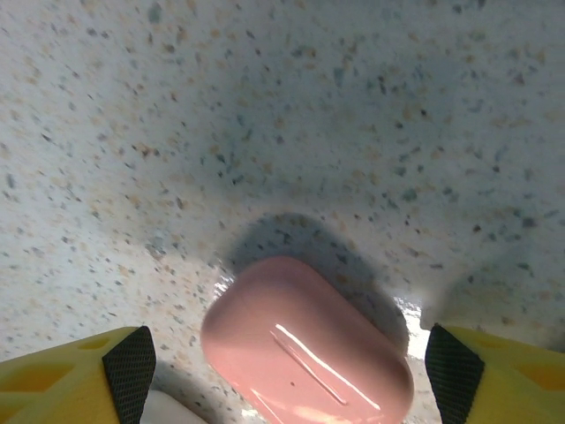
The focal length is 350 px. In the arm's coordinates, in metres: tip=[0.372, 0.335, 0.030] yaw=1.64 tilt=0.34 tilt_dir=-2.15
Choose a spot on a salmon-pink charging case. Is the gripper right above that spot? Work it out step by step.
Salmon-pink charging case: pixel (306, 359)
Where the gripper would land: (288, 344)
Offset right in the picture ~ 0.005 m
Offset up in the picture ~ -0.003 m
Picture right, in the arm's axes = (cos(yaw), sin(yaw)) = (cos(1.64), sin(1.64)) = (-0.069, 0.998)
Picture up, in the arm's axes = (-sin(yaw), cos(yaw)) = (-0.998, -0.069)
Move = offset right * picture right + offset up * picture up = 0.005 * (-0.069, 0.998) + (-0.003) * (-0.998, -0.069) = (0.003, 0.005) m
Target = tip + move = (0.372, 0.335) + (0.003, 0.005) = (0.375, 0.340) m
Length of the move = sqrt(0.003**2 + 0.005**2) = 0.006 m
Lined up (within 0.02 m)? 0.006 < 0.02, so yes
